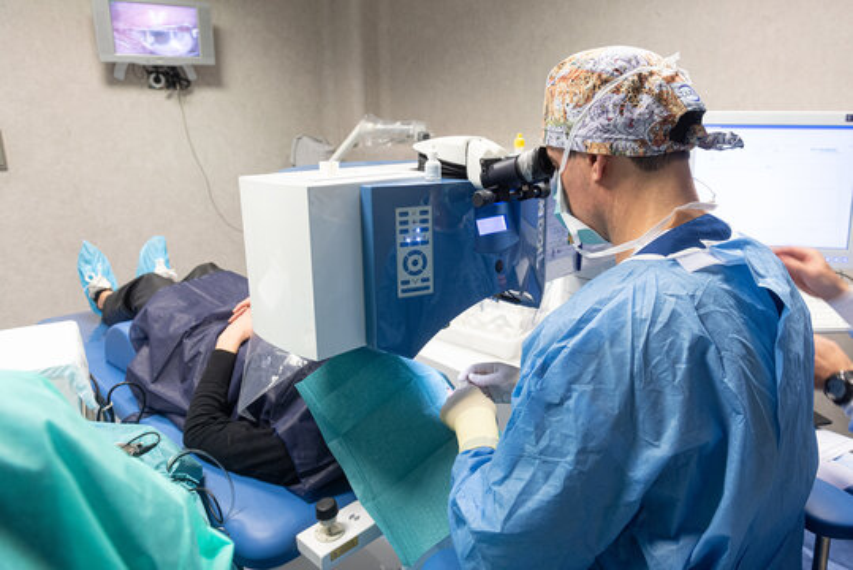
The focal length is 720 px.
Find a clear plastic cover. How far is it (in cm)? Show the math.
Position in the image: (265, 371)
Edge pixels: (238, 412), (282, 350)
Apparent size = √((282 - 238)² + (412 - 350)²) = 76 px
Physical size ≈ 16.6 cm
Depth = focal length · physical size / apparent size = 720 · 16.6 / 76 = 157.3 cm
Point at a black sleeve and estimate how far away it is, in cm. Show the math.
Position in the image: (233, 433)
Edge pixels: (198, 383), (276, 483)
Apparent size = √((276 - 198)² + (483 - 383)²) = 127 px
Physical size ≈ 26.8 cm
Depth = focal length · physical size / apparent size = 720 · 26.8 / 127 = 151.9 cm
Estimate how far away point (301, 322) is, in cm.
118.9
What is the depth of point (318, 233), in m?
1.145
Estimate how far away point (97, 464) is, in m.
0.806
